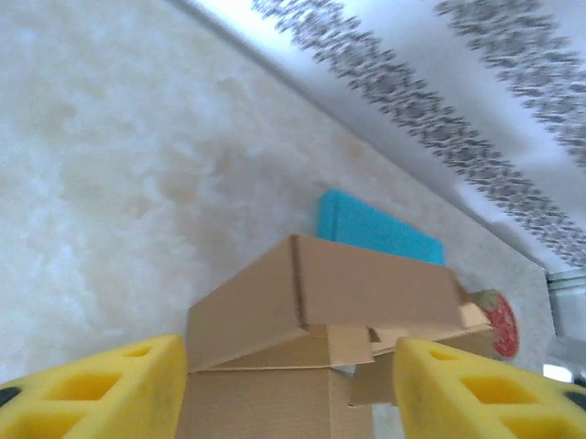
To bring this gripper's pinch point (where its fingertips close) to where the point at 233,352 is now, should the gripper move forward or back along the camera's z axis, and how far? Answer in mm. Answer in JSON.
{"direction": "forward", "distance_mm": 134}

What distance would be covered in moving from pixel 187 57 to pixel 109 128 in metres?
0.130

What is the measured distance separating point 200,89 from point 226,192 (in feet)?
0.387

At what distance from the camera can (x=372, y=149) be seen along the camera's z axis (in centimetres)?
52.6

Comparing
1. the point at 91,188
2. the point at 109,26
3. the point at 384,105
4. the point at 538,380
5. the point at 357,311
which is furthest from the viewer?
the point at 384,105

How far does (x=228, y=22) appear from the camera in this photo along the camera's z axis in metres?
0.430

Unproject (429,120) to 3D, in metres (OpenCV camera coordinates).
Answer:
(0.200, -0.143, 0.503)

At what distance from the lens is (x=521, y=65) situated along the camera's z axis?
41.4 cm

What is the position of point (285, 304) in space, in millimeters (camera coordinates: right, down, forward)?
(-1, 43, 190)

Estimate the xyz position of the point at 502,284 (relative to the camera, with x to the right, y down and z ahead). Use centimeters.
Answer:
(37.7, 10.9, 62.5)

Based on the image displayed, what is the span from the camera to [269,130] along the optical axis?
0.419 meters

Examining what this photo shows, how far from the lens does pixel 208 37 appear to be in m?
0.410

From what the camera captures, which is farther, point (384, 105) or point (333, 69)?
point (384, 105)

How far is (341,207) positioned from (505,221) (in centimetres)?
43.3

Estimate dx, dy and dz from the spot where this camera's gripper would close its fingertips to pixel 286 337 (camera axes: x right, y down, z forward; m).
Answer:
(-0.001, 0.027, 0.096)

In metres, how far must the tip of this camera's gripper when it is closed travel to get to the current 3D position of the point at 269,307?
0.109

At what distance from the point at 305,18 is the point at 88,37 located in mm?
231

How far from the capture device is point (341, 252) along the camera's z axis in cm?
21.3

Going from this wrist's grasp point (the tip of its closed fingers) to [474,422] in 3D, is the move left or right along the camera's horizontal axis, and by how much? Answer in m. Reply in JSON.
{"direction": "right", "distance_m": 0.029}

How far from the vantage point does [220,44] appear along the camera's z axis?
1.370 feet

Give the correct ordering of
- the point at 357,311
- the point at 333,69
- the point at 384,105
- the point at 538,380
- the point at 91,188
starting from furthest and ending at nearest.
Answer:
1. the point at 384,105
2. the point at 333,69
3. the point at 91,188
4. the point at 357,311
5. the point at 538,380

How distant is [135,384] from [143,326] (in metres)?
0.232

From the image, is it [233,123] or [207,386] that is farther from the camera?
[233,123]

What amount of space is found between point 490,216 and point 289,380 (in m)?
0.518

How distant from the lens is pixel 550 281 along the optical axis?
2.564ft

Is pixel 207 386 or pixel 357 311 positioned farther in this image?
pixel 207 386

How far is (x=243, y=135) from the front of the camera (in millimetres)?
394
